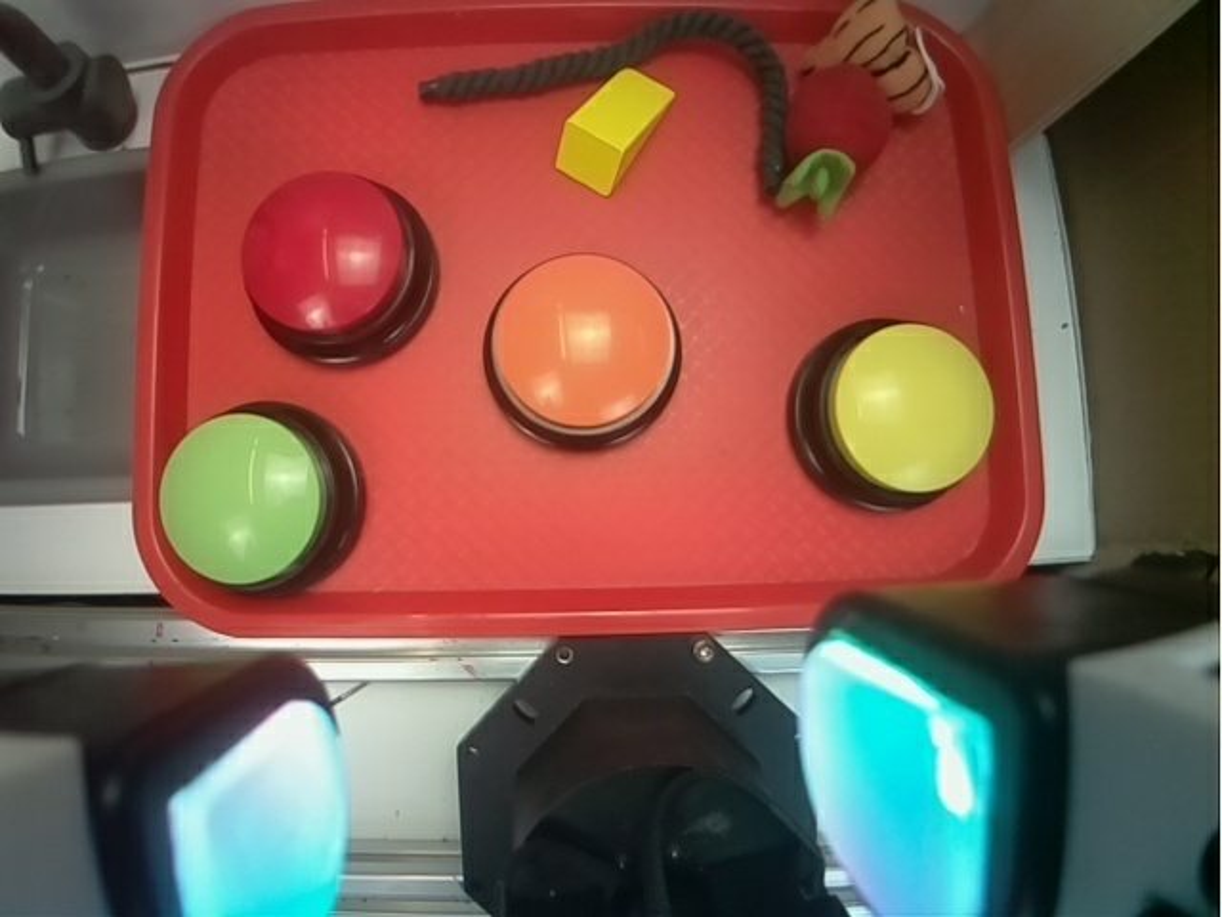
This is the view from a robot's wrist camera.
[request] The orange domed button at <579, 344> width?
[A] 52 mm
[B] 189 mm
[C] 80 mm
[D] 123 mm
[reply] C
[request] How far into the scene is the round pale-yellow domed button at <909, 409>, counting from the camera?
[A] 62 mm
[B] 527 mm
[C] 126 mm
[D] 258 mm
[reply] D
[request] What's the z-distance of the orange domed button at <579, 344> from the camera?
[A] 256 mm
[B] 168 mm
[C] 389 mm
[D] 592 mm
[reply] A
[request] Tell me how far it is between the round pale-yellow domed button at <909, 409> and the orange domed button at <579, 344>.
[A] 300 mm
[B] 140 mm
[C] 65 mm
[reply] B
